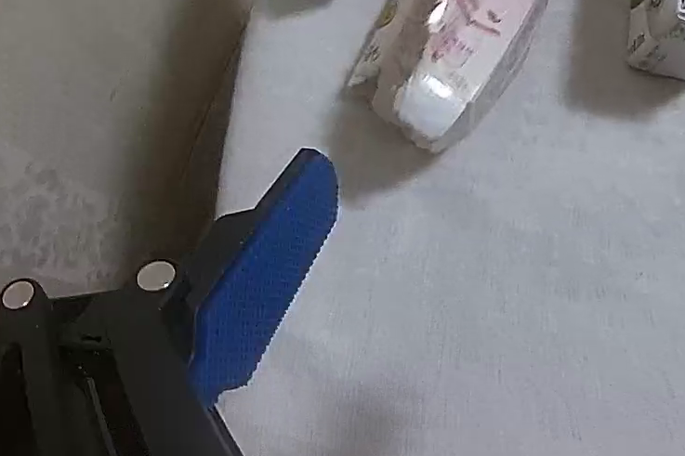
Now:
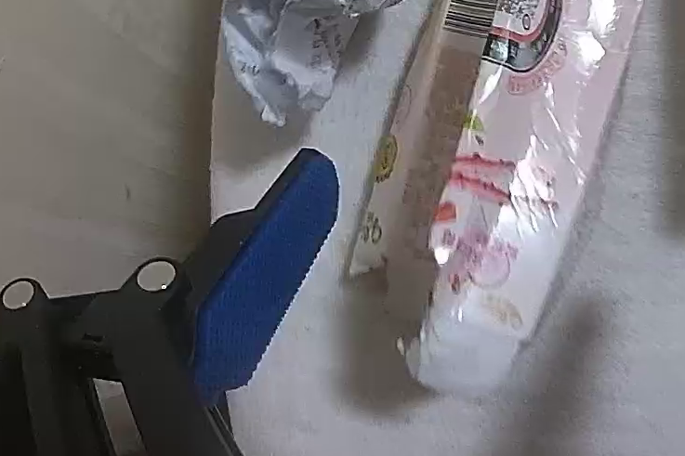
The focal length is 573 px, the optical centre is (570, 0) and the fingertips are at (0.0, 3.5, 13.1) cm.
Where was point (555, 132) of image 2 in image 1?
out of view
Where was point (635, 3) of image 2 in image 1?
out of view
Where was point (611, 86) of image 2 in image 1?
out of view
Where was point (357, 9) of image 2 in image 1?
out of view
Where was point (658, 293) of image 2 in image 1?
[554, 138]
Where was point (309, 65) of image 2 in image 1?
out of view
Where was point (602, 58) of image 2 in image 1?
out of view
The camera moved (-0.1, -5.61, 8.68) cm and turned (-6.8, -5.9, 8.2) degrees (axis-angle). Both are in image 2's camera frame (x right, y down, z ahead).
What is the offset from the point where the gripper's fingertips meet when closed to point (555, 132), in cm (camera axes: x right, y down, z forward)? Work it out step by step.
Same point in image 1: out of view, so can't triangulate
Depth ≈ 12.9 cm
Right of the camera = (x - centre x) × depth / focal length = (555 - 570) × 12.9 / 573 = -0.3 cm
Down from the camera = (y - centre y) × depth / focal length = (132 - 0) × 12.9 / 573 = 3.0 cm
Offset = (right, down, depth) - fingertips = (-0.3, 3.0, 12.9) - (0.0, 3.5, 13.1) = (-0.3, -0.5, -0.2) cm
Is that point where the fingertips would close? yes
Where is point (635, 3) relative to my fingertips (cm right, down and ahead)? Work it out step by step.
Same point in image 1: out of view, so can't triangulate
Depth ≈ 15.5 cm
Right of the camera = (x - centre x) × depth / focal length = (635 - 570) × 15.5 / 573 = 1.8 cm
Down from the camera = (y - centre y) × depth / focal length = (3 - 0) × 15.5 / 573 = 0.1 cm
Offset = (right, down, depth) - fingertips = (1.8, 0.1, 15.5) - (0.0, 3.5, 13.1) = (1.8, -3.4, 2.4) cm
Is that point where the fingertips would close? no
